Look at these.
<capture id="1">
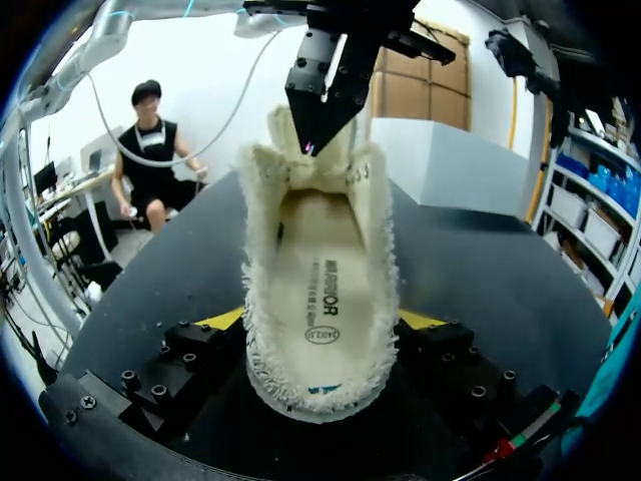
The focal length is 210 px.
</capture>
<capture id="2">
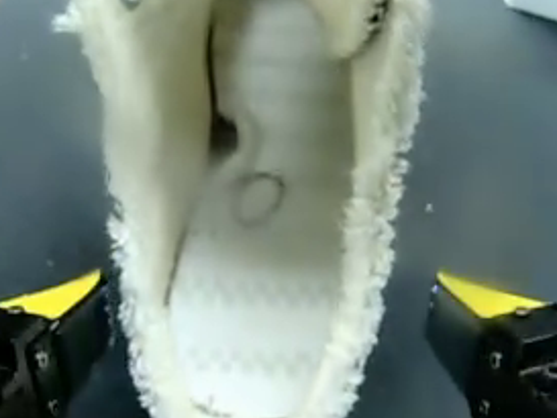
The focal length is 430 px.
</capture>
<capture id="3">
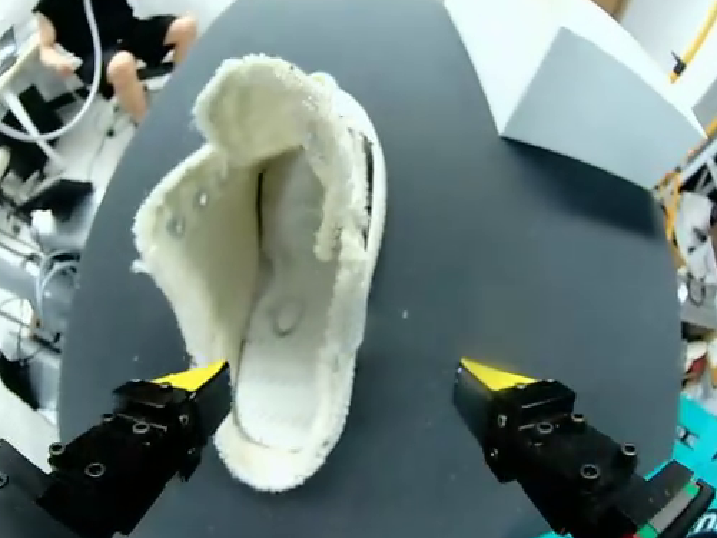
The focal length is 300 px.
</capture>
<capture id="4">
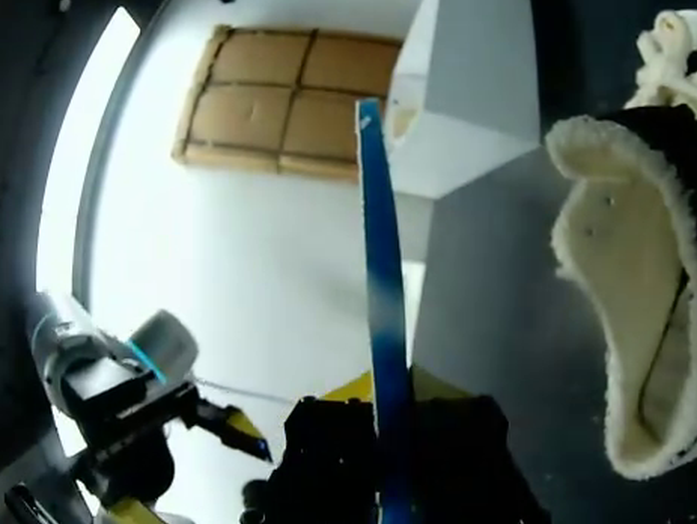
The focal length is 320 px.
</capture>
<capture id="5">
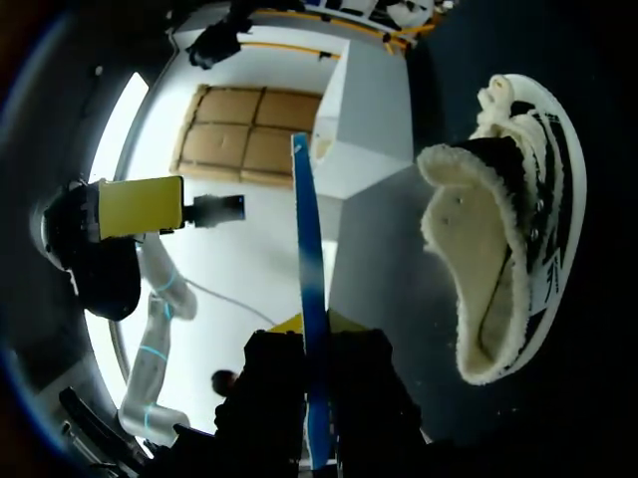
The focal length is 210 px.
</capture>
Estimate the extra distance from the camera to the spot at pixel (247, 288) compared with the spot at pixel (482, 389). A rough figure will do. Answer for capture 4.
Around 1170 mm
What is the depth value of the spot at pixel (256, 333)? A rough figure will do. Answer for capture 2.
Around 142 mm
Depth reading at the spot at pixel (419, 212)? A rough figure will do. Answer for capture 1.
Around 300 mm
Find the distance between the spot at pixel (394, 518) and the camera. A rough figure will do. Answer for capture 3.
Around 152 mm
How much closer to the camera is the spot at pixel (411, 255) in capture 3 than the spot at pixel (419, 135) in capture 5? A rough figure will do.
93 mm
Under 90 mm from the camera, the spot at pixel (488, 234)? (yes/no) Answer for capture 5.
No
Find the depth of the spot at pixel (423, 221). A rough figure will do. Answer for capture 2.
Around 181 mm
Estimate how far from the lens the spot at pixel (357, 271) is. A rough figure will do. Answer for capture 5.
Around 512 mm
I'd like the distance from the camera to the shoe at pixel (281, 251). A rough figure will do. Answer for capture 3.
Around 198 mm
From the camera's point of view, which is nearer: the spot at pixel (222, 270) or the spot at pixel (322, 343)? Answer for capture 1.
The spot at pixel (322, 343)
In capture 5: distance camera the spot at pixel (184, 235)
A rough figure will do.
Around 1377 mm
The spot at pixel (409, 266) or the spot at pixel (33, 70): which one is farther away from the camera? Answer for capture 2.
The spot at pixel (33, 70)
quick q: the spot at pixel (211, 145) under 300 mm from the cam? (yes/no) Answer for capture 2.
Yes
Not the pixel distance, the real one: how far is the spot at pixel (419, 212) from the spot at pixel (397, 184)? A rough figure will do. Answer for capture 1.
Around 139 mm
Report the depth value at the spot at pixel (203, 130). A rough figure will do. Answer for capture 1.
Around 1301 mm
